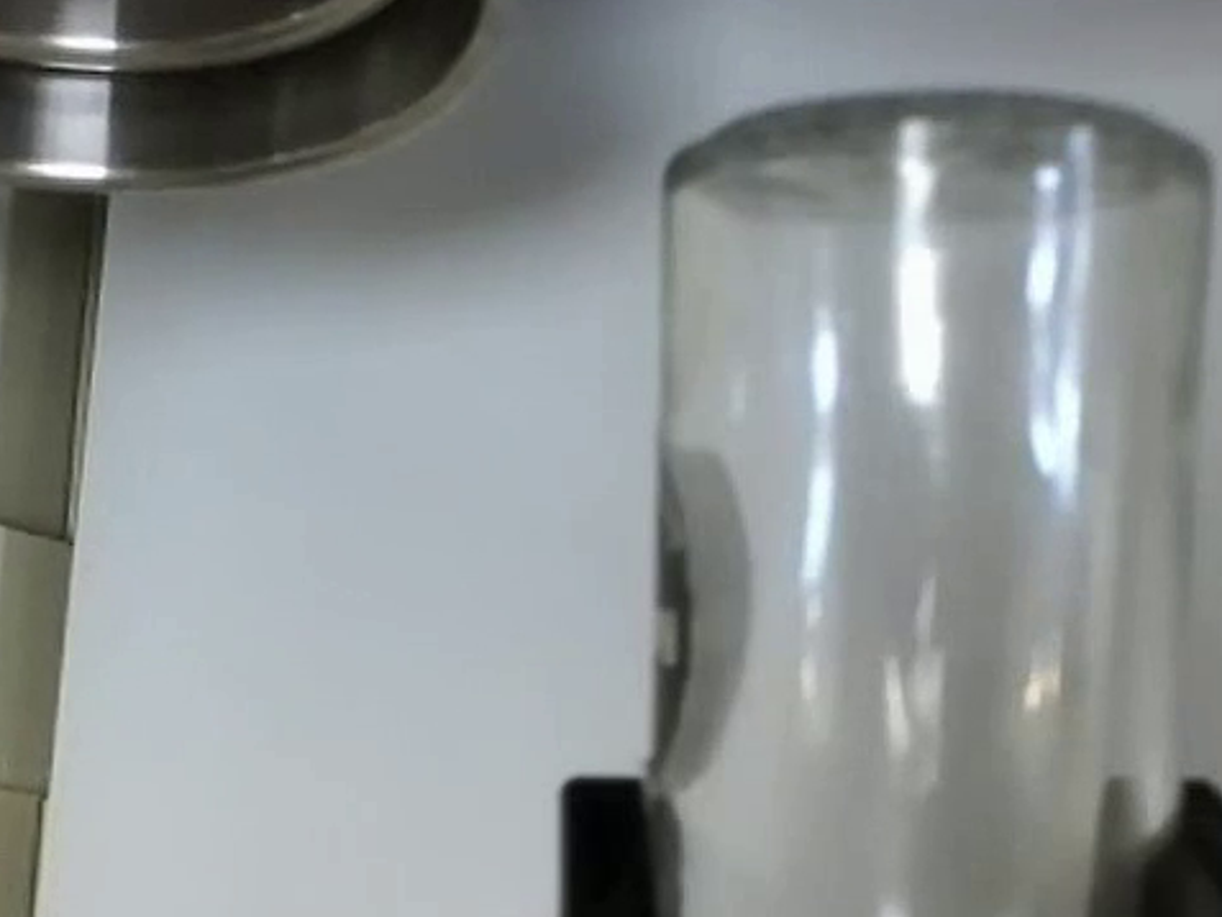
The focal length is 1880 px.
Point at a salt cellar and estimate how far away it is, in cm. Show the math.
Location: (928, 577)
Endpoints: (655, 695), (1177, 716)
Size in the image = √((1177 − 655)² + (716 − 695)²) = 522 px
Actual size ≈ 4.2 cm
Distance from the camera = focal length × actual size ÷ size in the image = 1880 × 4.2 ÷ 522 = 15.1 cm
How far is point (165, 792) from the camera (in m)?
0.66
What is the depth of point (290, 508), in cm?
63.5
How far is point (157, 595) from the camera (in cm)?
66.9
